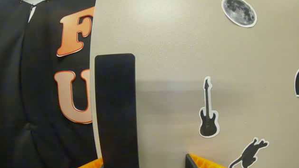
What is the depth value of the cabinet door near (220, 72)? (in inches) Round it. Tell me briefly. Answer: Around 5 inches.
What depth would a depth sensor at the camera report for pixel (204, 153)? (in inches) Round it. Answer in a sentence. Answer: It's roughly 5 inches from the lens.
closer to camera: pixel (56, 101) or pixel (178, 18)? Tell me briefly. Answer: Looks like pixel (178, 18).
Does the camera see pixel (186, 5) at a greater distance than pixel (80, 127)? Return a boolean. Answer: False
Which one is closer up, pixel (230, 86) or pixel (24, 151)? Answer in a sentence. Answer: Pixel (230, 86) is closer to the camera.
